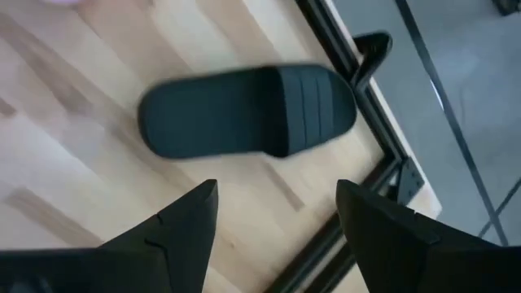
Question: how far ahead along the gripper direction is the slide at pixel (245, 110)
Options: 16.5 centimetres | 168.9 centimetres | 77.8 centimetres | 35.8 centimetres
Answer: 16.5 centimetres

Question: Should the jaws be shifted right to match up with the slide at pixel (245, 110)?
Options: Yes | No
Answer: No

